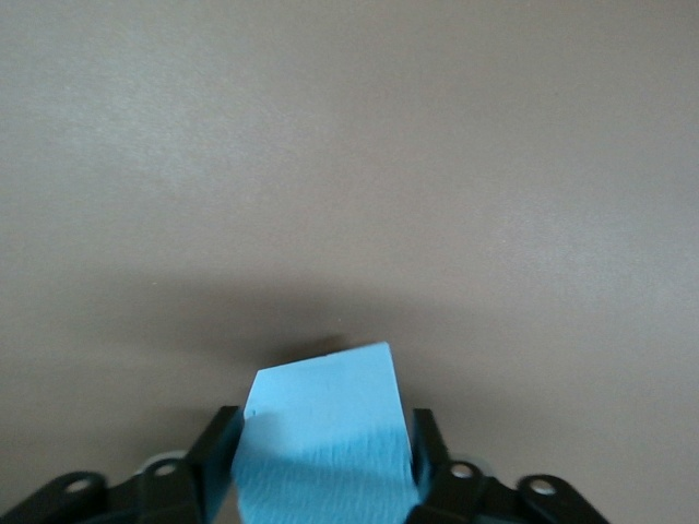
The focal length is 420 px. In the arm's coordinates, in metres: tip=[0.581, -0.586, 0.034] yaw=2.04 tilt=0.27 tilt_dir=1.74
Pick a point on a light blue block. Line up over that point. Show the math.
Light blue block: pixel (323, 432)
Spot straight below the gripper: (326, 426)
Gap right in the image ~ -0.006 m
Gap up in the image ~ 0.011 m
Image right, in the arm's axes = (cos(yaw), sin(yaw)) = (cos(2.04), sin(2.04)) = (-0.452, 0.892)
Image up, in the arm's axes = (-sin(yaw), cos(yaw)) = (-0.892, -0.452)
Move = gap right * image right + gap up * image up = -0.006 * (-0.452, 0.892) + 0.011 * (-0.892, -0.452) = (-0.007, -0.010) m
Goal = tip + move = (0.581, -0.586) + (-0.007, -0.010) = (0.574, -0.596) m
Distance to move = sqrt((-0.007)**2 + (-0.010)**2) = 0.012 m
Lined up already (within 0.02 m)? 0.012 < 0.02, so yes
